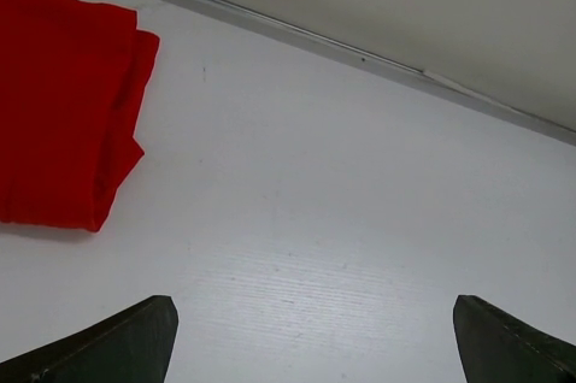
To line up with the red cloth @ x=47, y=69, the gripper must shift left.
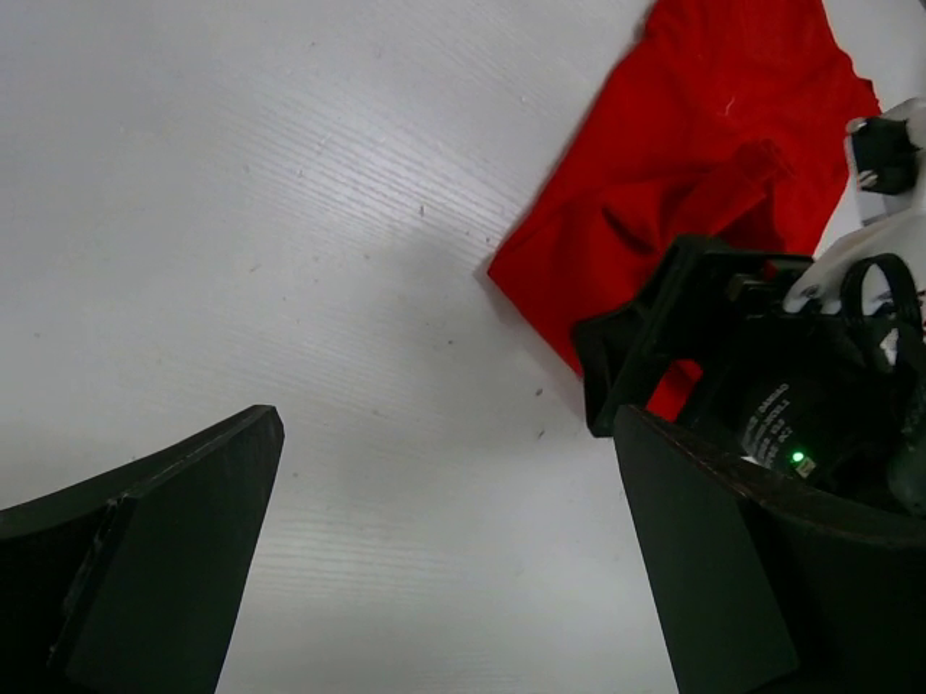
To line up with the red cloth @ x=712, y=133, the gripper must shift right.
